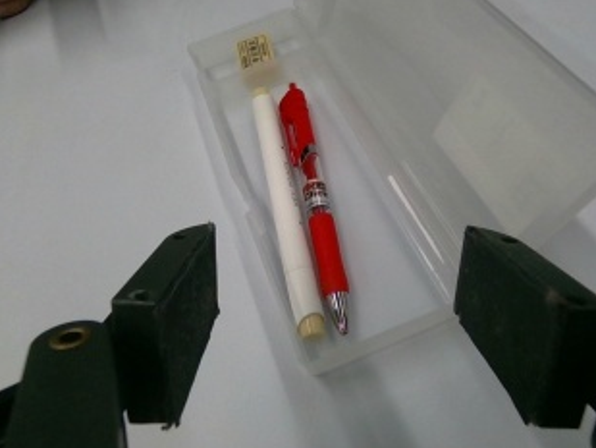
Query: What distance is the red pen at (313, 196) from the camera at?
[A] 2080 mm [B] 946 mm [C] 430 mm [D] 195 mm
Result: [D]
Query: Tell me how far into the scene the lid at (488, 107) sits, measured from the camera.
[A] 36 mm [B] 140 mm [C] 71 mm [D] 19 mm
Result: [B]
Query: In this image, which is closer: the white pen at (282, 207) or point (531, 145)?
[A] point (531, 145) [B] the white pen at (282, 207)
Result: [A]
